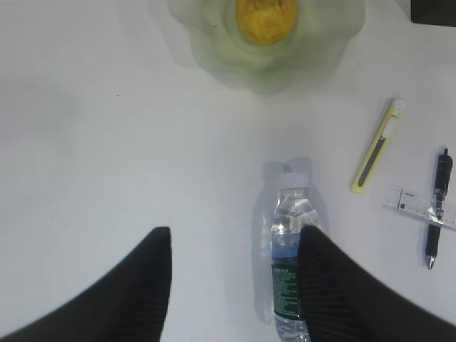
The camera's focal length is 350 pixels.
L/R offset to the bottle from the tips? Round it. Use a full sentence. The horizontal offset in the image from the tool tip to the bottle is 7 cm to the right.
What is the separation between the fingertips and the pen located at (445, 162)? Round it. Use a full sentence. The pen located at (445, 162) is located 41 cm from the end effector's fingertips.
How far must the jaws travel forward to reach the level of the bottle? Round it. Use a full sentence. Ignoring sideways offset, the bottle is ahead of the fingertips along the gripper's axis by 23 cm.
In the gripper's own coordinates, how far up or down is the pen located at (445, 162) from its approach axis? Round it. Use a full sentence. For the arm to point straight at the pen located at (445, 162), its up/down shift in the gripper's frame is 8 cm down.
